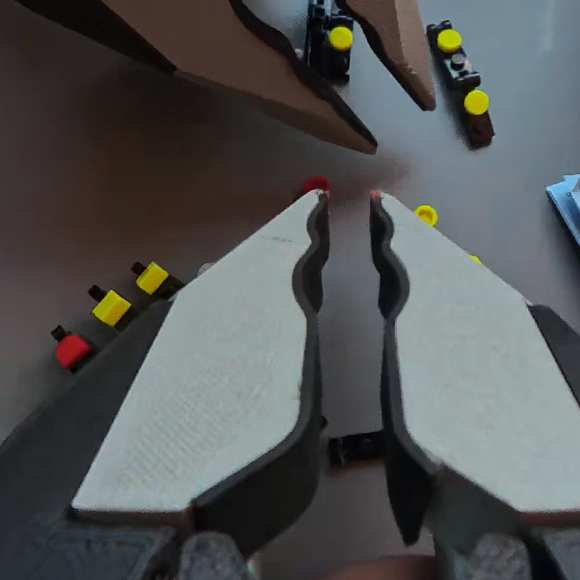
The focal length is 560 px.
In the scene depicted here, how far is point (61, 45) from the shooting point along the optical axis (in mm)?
194

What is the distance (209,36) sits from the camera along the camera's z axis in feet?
0.441

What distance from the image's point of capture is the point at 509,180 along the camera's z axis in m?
0.178

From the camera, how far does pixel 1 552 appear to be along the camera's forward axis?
0.066 m

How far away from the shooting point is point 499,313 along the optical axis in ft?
0.297

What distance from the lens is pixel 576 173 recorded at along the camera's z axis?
17.6 centimetres
